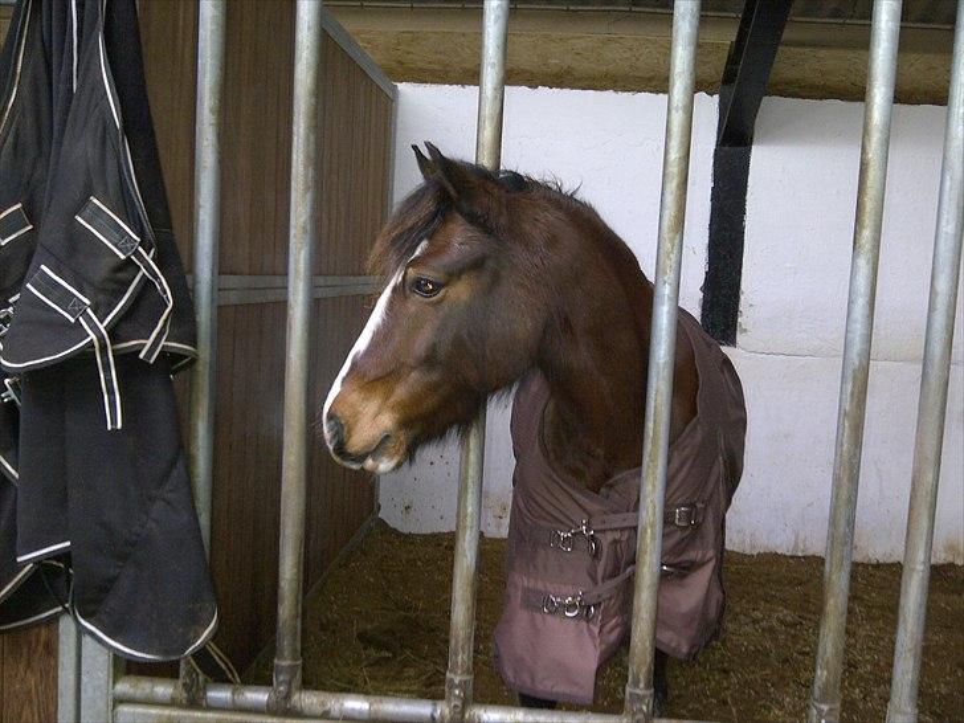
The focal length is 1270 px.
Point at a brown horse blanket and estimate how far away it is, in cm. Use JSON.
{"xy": [603, 540], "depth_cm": 305.2}
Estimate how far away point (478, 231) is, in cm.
288.4
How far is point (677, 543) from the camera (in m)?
3.15
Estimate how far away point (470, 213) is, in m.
2.87
